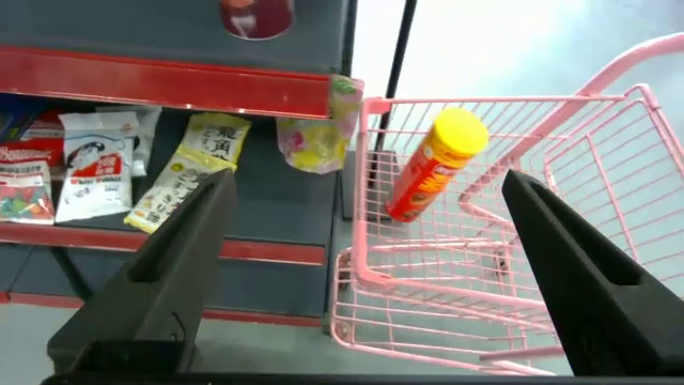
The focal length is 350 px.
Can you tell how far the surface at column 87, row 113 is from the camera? Roughly 27.4 inches from the viewpoint.
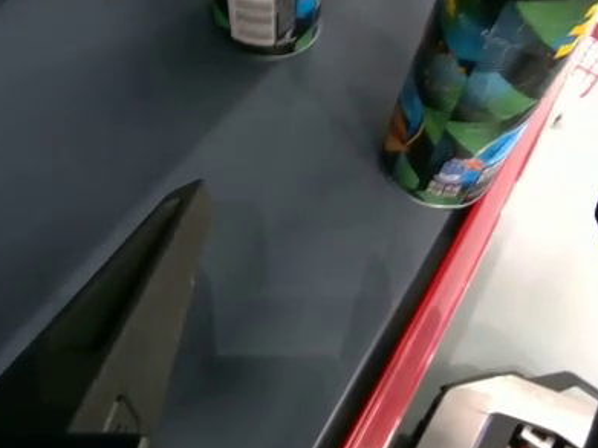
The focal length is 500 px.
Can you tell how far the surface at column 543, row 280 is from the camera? Roughly 48.0 inches from the viewpoint.
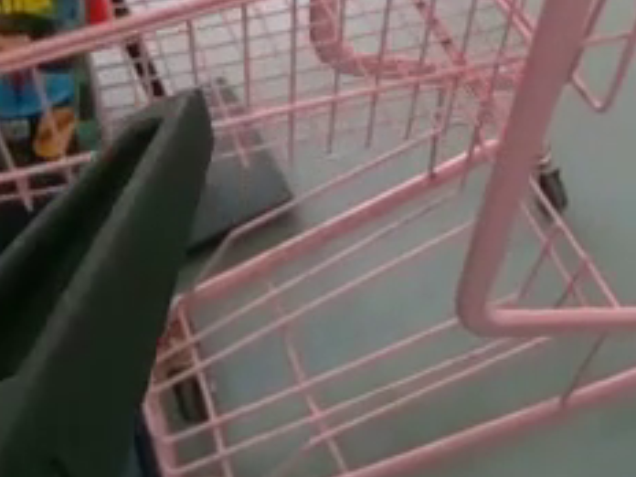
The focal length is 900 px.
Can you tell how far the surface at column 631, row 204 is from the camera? Roughly 49.5 inches from the viewpoint.
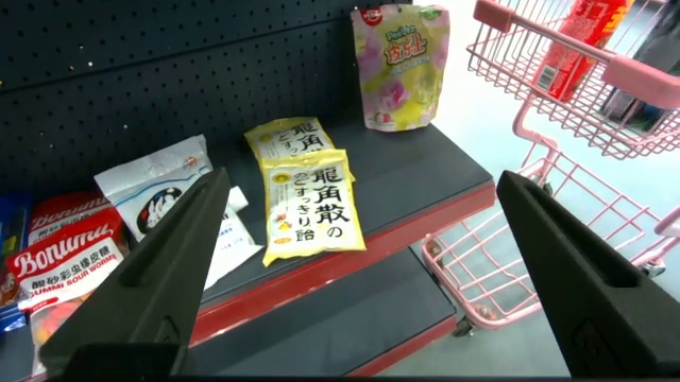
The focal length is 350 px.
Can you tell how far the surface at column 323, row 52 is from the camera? Roughly 23.4 inches from the viewpoint.
